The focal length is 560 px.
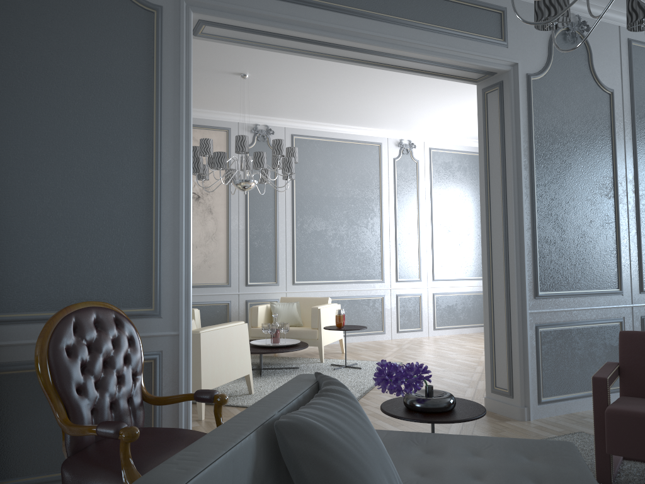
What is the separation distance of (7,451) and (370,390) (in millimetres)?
2661

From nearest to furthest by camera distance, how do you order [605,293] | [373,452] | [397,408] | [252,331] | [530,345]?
1. [373,452]
2. [397,408]
3. [530,345]
4. [605,293]
5. [252,331]

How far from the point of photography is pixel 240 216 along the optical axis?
21.3 feet

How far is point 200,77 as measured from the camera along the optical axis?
524cm

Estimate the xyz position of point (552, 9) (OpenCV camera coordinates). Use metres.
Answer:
(0.78, -0.75, 1.89)

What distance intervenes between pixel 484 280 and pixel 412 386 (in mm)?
1855

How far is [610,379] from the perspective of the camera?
8.14 ft

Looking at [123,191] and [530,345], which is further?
[530,345]

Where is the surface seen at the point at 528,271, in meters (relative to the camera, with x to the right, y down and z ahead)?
(1.29, 0.24, 3.50)

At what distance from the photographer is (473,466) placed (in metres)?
1.64

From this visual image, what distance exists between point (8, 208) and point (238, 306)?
168 inches

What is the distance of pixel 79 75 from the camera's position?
244 centimetres

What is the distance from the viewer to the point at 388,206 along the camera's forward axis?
7389 mm

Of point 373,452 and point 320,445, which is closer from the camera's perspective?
point 320,445

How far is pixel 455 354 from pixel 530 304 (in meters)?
2.66

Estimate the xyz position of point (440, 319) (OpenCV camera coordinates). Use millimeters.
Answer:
(1614, 1188, 7632)

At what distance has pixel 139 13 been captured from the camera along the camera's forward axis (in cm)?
257

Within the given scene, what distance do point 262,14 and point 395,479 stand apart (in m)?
2.35

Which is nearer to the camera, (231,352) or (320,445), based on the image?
(320,445)

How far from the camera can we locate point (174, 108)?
2610 mm

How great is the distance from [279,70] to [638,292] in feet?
11.2

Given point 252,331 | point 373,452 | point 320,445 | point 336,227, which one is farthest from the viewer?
point 336,227

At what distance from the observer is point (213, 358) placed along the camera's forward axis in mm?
3718
